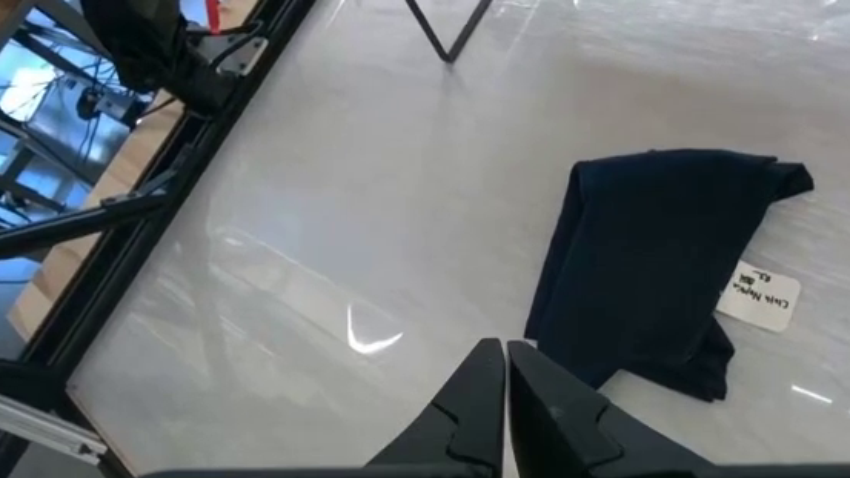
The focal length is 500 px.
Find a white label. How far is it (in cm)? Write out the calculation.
Position in the image: (761, 297)
Opposite edges: (749, 324), (768, 272)
Span in the image = sqrt((768 - 749)^2 + (324 - 272)^2) = 55 px
Real span: about 3.5 cm
Depth = focal length * real span / span in the image = 500 * 3.5 / 55 = 31.8 cm
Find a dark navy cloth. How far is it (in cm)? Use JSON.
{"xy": [655, 262], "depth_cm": 30.3}
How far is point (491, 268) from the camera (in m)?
0.388
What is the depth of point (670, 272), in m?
0.300
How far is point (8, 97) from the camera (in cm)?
239.8
